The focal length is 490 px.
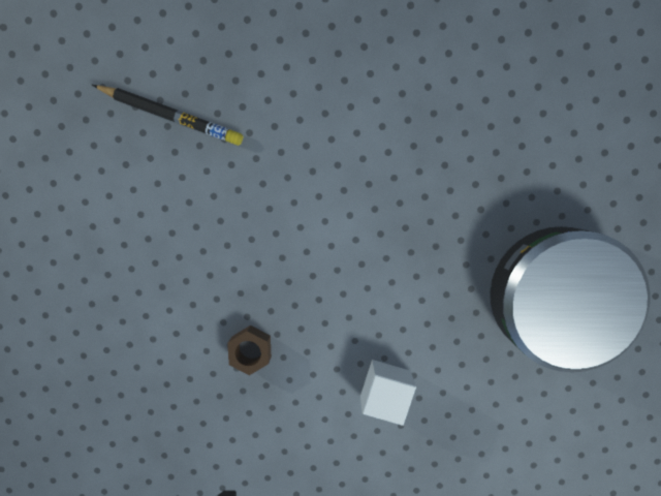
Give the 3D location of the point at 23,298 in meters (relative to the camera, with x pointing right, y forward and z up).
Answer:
(-0.204, 0.325, -0.033)

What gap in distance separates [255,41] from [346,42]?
0.056 m

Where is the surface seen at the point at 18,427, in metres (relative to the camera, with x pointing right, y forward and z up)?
(-0.215, 0.338, -0.124)

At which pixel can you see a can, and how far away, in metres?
(570, 298), 0.283 metres

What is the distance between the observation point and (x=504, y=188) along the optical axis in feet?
1.015

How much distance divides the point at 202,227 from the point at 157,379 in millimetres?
109

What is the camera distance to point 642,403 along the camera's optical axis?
32.7 centimetres

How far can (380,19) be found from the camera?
0.297 metres

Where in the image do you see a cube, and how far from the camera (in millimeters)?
(387, 393), 301 millimeters

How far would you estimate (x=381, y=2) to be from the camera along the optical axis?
29.6 centimetres

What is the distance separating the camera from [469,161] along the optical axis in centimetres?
30.8

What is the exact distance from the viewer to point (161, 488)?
342 mm

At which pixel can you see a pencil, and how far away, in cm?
(172, 115), 30.0 cm

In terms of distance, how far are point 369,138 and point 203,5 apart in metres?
0.129

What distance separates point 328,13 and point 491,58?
10.2 centimetres

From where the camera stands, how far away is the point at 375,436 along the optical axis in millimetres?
334

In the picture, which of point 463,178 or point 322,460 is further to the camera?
point 322,460

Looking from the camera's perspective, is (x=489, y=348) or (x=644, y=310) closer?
(x=644, y=310)

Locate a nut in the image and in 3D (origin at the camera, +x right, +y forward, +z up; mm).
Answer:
(241, 359), at (-58, 320, -73)

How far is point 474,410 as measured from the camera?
33.0 centimetres

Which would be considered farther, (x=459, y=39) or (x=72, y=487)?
(x=72, y=487)
